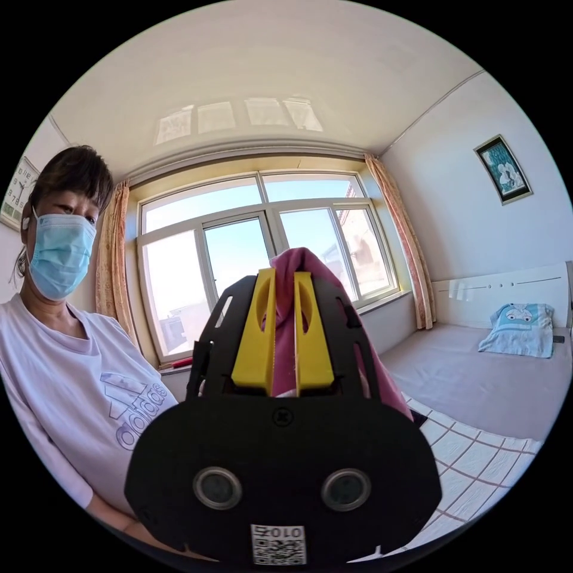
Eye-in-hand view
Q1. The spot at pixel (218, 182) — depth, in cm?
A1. 178 centimetres

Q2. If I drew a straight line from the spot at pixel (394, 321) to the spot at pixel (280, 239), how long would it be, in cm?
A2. 167 centimetres

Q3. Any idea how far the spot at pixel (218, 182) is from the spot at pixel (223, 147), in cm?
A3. 47 centimetres

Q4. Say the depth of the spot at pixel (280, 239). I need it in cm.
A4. 187 centimetres

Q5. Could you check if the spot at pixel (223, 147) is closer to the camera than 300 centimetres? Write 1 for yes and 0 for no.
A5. 1

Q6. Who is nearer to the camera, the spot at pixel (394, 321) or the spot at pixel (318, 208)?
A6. the spot at pixel (394, 321)

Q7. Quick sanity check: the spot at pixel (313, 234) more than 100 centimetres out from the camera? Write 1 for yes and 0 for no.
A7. 1

